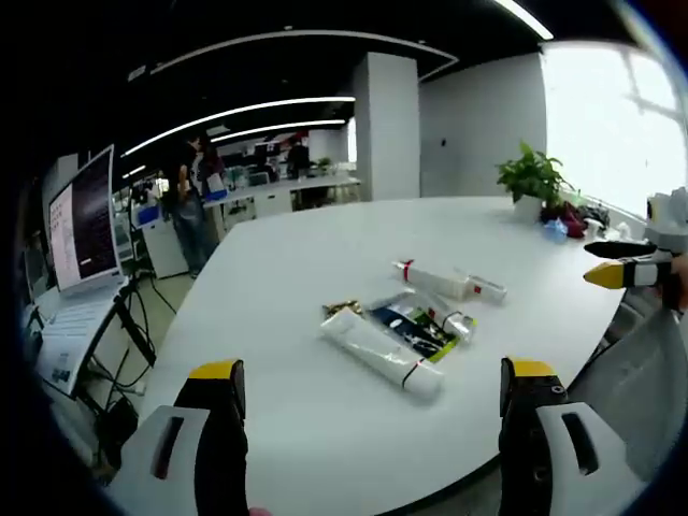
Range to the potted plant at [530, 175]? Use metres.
It's about 0.777 metres away.

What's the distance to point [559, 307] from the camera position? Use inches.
Looks like 13.1 inches.

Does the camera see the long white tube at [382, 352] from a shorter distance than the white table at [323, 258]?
Yep

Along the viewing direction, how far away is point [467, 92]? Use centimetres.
About 217.2 centimetres.

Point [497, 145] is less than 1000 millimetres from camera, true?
Nope

